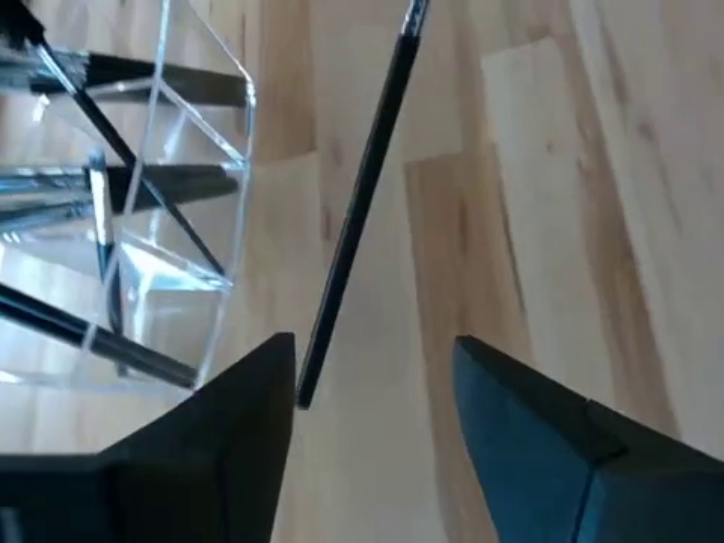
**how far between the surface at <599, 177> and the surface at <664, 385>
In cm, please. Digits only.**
8.7

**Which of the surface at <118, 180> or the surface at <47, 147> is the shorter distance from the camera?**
surface at <118, 180>

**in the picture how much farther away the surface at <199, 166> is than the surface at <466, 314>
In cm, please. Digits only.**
4.0

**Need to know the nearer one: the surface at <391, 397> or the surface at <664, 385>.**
surface at <664, 385>

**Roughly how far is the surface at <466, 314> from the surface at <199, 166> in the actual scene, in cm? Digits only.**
15.3

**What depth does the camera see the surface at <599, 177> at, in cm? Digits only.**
21.0

